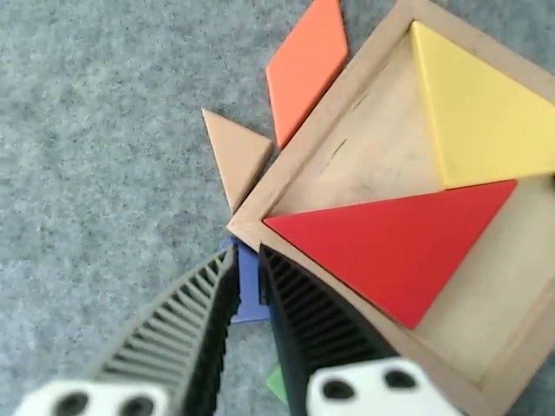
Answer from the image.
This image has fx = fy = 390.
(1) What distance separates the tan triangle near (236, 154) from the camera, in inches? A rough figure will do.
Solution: 6 in.
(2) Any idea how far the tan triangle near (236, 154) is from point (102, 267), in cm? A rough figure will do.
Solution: Estimated: 8 cm.
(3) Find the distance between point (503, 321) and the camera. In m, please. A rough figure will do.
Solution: The camera is 0.15 m from point (503, 321).
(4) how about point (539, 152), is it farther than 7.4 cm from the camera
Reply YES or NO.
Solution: YES
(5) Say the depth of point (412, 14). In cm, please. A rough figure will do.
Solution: The camera is 17 cm from point (412, 14).
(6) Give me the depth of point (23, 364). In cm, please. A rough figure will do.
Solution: Depth: 17 cm.
